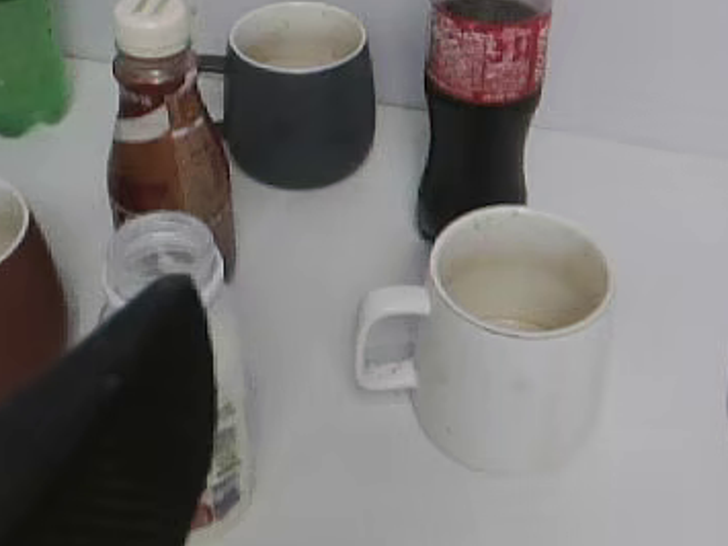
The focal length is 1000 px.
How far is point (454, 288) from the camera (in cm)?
45.9
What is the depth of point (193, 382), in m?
0.110
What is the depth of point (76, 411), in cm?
8.6
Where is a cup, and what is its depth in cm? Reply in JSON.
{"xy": [501, 376], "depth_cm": 40.9}
